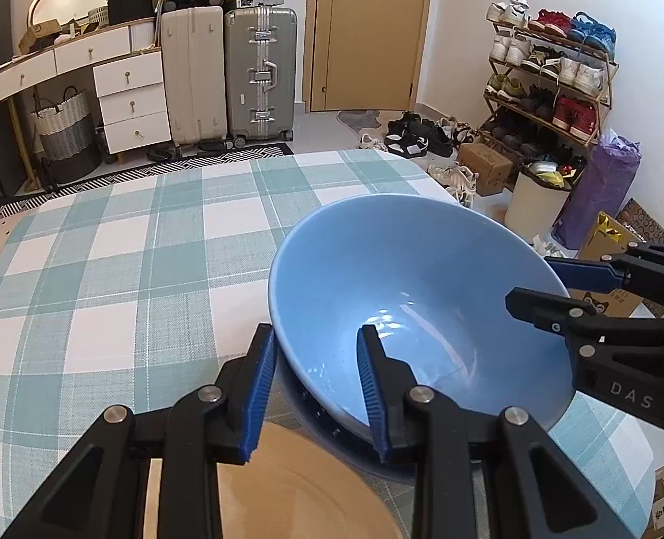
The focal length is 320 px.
Report the depth value at the checked worktop located at (109, 262). A rough figure will do. 0.4 m
For point (564, 74) and the beige plate located at (306, 511), which is farther from the camera? Point (564, 74)
What's the spatial distance between the beige plate located at (306, 511) and point (500, 377)? A rough figure will do. 0.2 m
Please report the distance between the lens and point (337, 90). A rough figure will do. 2.6 m
the camera and point (399, 116) less than 1.6 m apart? No
Range to point (500, 377)? A rough figure will do. 0.2 m
